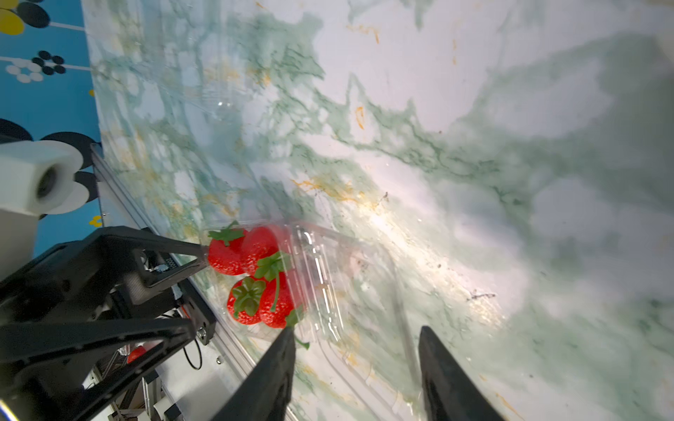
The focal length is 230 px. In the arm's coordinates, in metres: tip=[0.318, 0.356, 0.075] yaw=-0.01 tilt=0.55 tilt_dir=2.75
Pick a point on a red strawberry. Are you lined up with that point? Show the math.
Red strawberry: pixel (260, 246)
Going straight down, the gripper lands at: (400, 269)
Gap right in the image ≈ -0.104 m
Gap up in the image ≈ -0.002 m
Image right, in the arm's axes = (cos(yaw), sin(yaw)) = (cos(-0.01), sin(-0.01)) = (1.000, -0.010)
Image up, in the arm's axes = (-sin(yaw), cos(yaw)) = (0.010, 1.000)
Move = gap right * image right + gap up * image up = -0.104 * (1.000, -0.010) + (-0.002) * (0.010, 1.000) = (-0.104, -0.001) m
New position = tip + move = (0.318, 0.356) + (-0.104, -0.001) = (0.214, 0.355) m
Distance to move = sqrt((-0.104)^2 + (-0.001)^2) = 0.104 m
Lined up (within 0.02 m)? 0.104 >= 0.02, so no
